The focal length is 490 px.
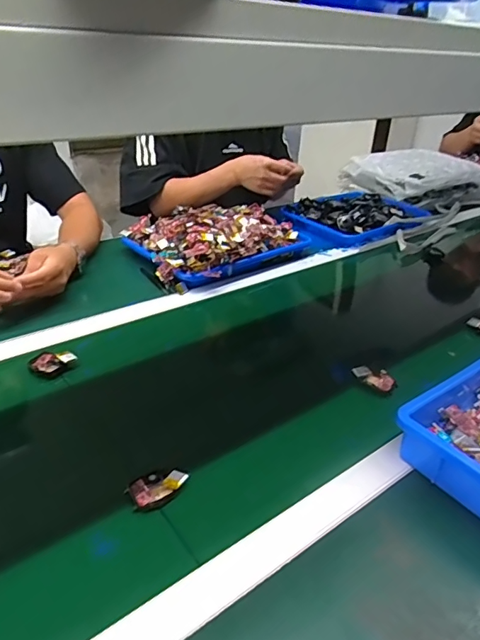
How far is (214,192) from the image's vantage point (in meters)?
1.117

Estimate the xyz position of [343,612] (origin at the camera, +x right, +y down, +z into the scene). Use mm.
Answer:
(84, 237, 400)

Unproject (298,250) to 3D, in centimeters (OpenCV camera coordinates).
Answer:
(12.3, -14.5, 103.4)

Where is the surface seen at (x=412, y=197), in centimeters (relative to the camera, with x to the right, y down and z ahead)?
(46.2, -32.9, 131.9)

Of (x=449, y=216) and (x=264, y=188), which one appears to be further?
(x=449, y=216)

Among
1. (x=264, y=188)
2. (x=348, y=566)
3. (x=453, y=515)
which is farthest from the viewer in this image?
(x=264, y=188)

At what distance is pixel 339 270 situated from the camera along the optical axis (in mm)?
2377

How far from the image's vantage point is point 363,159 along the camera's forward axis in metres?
1.433

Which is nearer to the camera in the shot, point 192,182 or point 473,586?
point 473,586

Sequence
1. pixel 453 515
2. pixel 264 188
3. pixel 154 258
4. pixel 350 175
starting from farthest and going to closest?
pixel 350 175 > pixel 264 188 > pixel 154 258 > pixel 453 515

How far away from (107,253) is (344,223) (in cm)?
54.6

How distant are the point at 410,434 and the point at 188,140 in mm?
881

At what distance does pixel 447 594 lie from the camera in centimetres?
43.0

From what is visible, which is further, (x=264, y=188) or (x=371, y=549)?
(x=264, y=188)

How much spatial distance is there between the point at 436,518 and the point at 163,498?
0.897 feet

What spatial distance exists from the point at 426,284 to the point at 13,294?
172.9cm

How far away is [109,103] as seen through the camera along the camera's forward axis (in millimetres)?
1137

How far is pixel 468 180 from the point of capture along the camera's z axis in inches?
53.57

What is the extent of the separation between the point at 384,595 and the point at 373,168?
46.62 inches

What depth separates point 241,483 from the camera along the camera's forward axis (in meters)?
0.589

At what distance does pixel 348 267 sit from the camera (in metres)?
2.311

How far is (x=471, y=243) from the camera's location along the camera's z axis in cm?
171.6

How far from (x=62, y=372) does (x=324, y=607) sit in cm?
42.4
